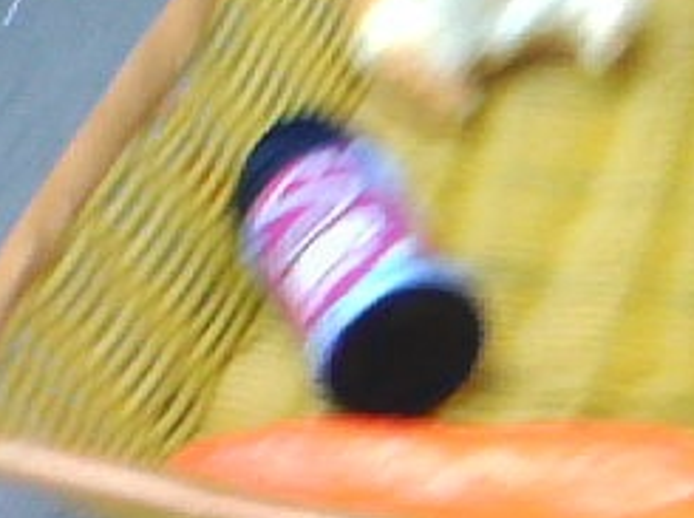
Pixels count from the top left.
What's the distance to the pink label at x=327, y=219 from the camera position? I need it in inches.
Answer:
approx. 14.2 in
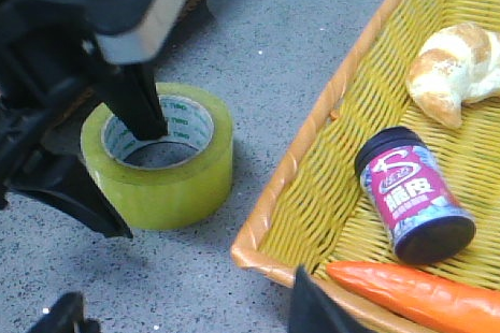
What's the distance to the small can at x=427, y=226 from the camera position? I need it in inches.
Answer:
approx. 11.9 in
